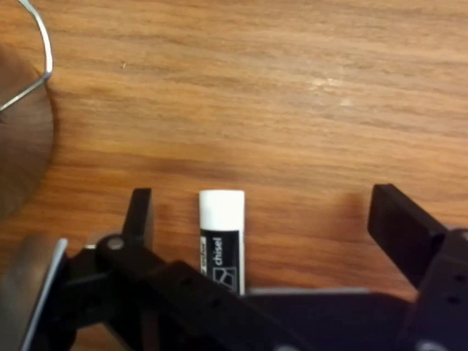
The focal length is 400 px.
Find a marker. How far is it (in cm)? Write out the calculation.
Pixel: (222, 241)
Edges: (199, 242), (244, 242)
Apparent span = 244 - 199 = 45 px
Physical span ≈ 1.9 cm
Distance = focal length * physical span / apparent span = 400 * 1.9 / 45 = 16.9 cm
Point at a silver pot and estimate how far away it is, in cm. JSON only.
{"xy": [12, 141], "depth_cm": 14.5}
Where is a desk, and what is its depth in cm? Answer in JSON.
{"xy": [280, 65], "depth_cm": 18.3}
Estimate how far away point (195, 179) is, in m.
0.184
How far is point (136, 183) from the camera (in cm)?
18.6
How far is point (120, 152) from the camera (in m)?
0.187
